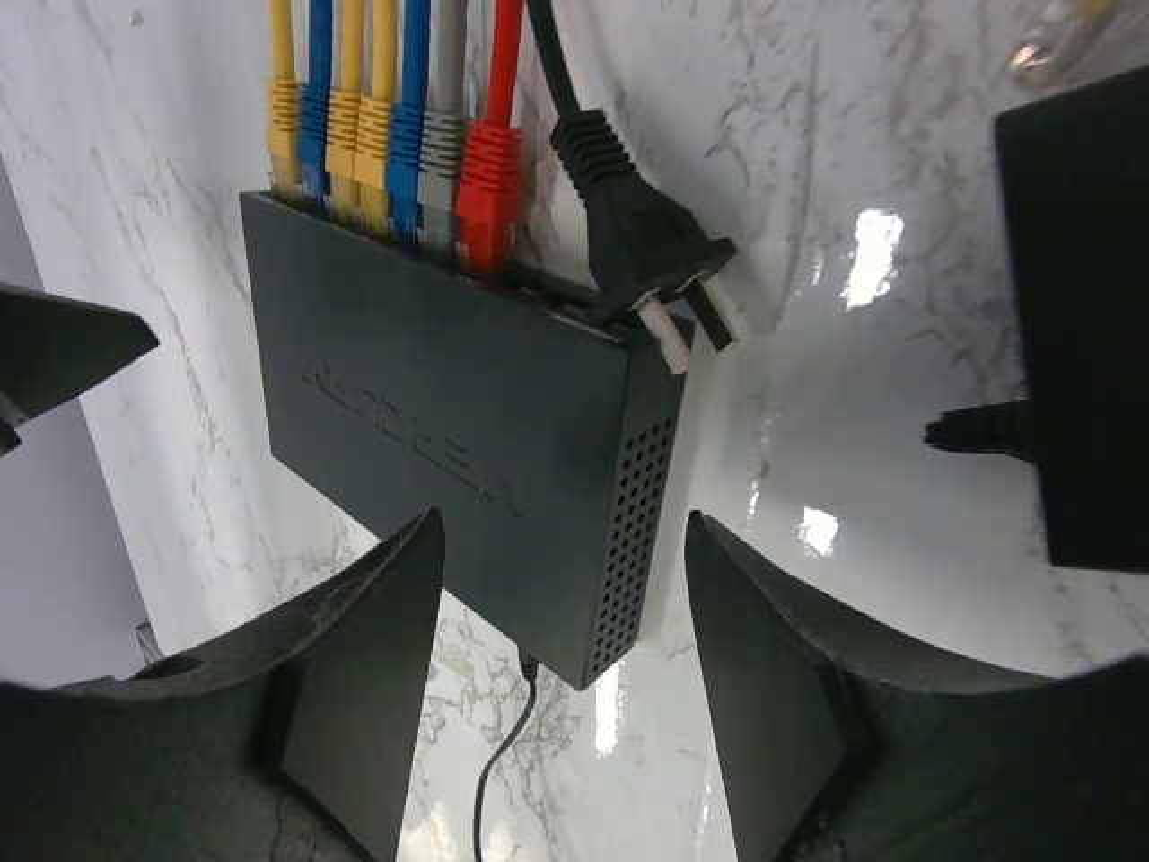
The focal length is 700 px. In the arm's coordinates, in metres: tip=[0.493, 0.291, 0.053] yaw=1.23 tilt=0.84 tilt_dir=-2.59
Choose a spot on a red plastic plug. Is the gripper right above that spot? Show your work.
Red plastic plug: at (489, 207)
Where the gripper would land: (605, 506)
Offset right in the picture: about -0.040 m
Offset up in the picture: about 0.062 m
Picture right, in the arm's axes = (cos(yaw), sin(yaw)) = (cos(1.23), sin(1.23)) = (0.334, 0.942)
Picture up, in the arm's axes = (-sin(yaw), cos(yaw)) = (-0.942, 0.334)
Move = offset right * picture right + offset up * picture up = -0.040 * (0.334, 0.942) + 0.062 * (-0.942, 0.334) = (-0.072, -0.017) m
Target = tip + move = (0.493, 0.291) + (-0.072, -0.017) = (0.421, 0.274) m
Length of the move = sqrt((-0.072)^2 + (-0.017)^2) = 0.074 m
Lined up (within 0.02 m)? 0.074 >= 0.02, so no
